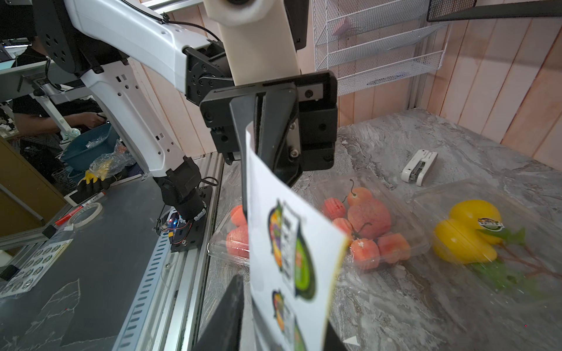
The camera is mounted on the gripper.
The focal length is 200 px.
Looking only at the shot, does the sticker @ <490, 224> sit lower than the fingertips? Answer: No.
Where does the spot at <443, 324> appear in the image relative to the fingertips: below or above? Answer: In the image, the spot at <443, 324> is below the fingertips.
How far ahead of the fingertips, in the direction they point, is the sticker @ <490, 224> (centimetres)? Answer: 14.7 centimetres forward.
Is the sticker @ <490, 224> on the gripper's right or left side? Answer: That's right.
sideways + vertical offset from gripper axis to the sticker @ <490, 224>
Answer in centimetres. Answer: The gripper should go 29.6 centimetres right and 8.8 centimetres down.
